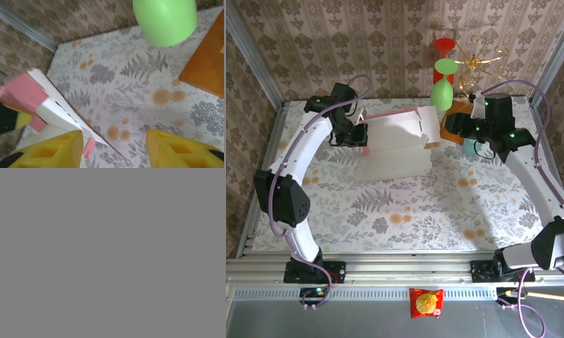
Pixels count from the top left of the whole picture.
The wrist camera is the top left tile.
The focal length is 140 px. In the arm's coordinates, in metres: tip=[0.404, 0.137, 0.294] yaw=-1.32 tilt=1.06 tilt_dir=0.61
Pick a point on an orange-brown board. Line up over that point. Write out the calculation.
Orange-brown board: pixel (206, 66)
Spot straight below the gripper: (181, 152)
Gap right in the image: about 0.100 m
Gap up in the image: about 0.174 m
Image right, in the arm's axes = (cos(yaw), sin(yaw)) = (cos(-1.32), sin(-1.32)) = (0.248, -0.969)
Image up, in the arm's axes = (-sin(yaw), cos(yaw)) = (0.969, 0.248)
Move = gap right * image right + gap up * image up = 0.100 * (0.248, -0.969) + 0.174 * (0.969, 0.248) = (0.193, -0.054) m
Goal = tip + move = (0.404, 0.137) + (0.193, -0.054) = (0.597, 0.083) m
Distance to move = sqrt(0.193^2 + (-0.054)^2) = 0.200 m
Already lined up (within 0.02 m)? 0.200 >= 0.02, so no
